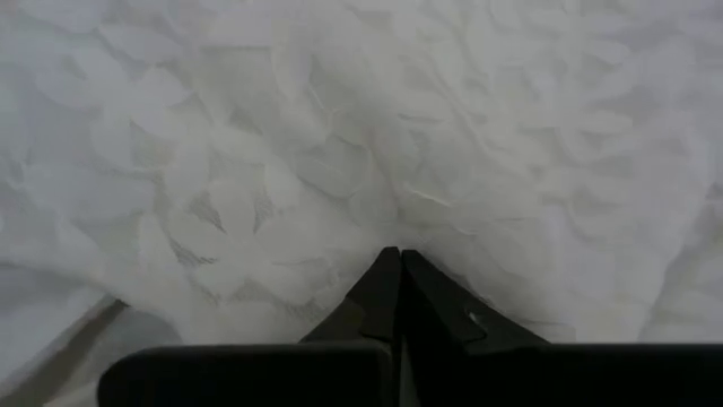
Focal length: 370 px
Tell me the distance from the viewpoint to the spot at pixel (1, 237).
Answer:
0.090 meters
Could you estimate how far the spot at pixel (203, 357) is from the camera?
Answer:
0.036 meters
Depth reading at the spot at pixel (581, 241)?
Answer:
0.114 meters
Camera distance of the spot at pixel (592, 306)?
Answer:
0.112 meters
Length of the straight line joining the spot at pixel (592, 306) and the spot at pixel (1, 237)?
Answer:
0.163 meters
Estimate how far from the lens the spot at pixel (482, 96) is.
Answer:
0.115 meters
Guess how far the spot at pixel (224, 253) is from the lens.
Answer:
0.100 meters
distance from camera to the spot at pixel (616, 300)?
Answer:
0.113 meters
